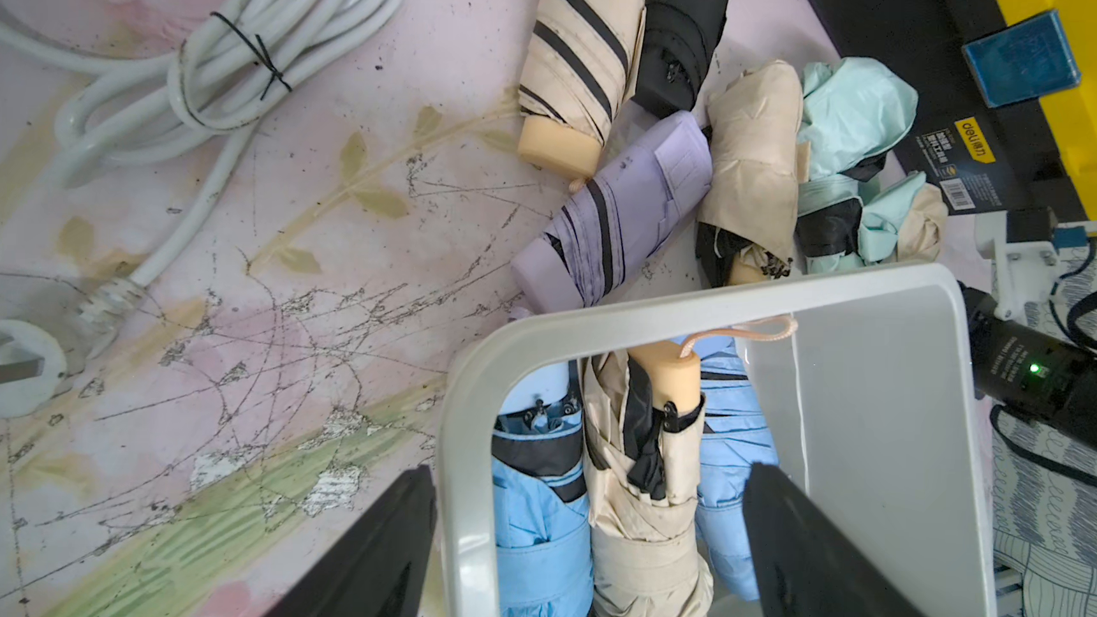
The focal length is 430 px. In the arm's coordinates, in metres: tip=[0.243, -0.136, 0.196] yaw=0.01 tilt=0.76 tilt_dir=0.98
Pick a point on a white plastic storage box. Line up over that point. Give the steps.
White plastic storage box: at (864, 388)
Going straight down, the gripper lands at: (446, 381)
Error right in the image: about 0.255 m
Error up in the image: about -0.012 m
Image right, in the arm's axes = (cos(yaw), sin(yaw)) = (cos(0.01), sin(0.01)) = (1.000, 0.010)
Image up, in the arm's axes = (-sin(yaw), cos(yaw)) = (-0.010, 1.000)
Move = error right * image right + error up * image up = 0.255 * (1.000, 0.010) + (-0.012) * (-0.010, 1.000) = (0.255, -0.009) m
New position = tip + move = (0.243, -0.136) + (0.255, -0.009) = (0.498, -0.145) m
Distance to move = sqrt(0.255^2 + (-0.009)^2) = 0.255 m
Lined up before moving (within 0.02 m)? 0.255 >= 0.02, so no
